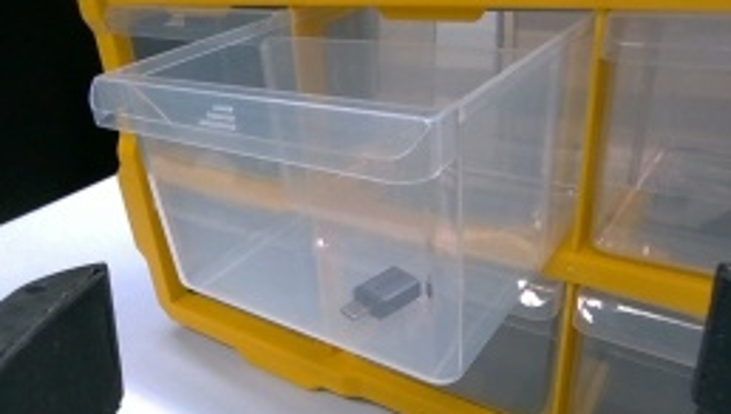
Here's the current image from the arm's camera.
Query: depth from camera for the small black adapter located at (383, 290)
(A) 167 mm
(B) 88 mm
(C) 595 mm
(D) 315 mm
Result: (A)
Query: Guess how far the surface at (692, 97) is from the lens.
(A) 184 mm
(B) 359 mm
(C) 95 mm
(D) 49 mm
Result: (A)
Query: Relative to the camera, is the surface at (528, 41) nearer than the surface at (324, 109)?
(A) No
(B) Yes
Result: (A)
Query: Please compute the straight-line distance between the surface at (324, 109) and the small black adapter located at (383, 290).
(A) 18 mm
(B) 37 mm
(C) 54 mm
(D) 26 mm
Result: (C)
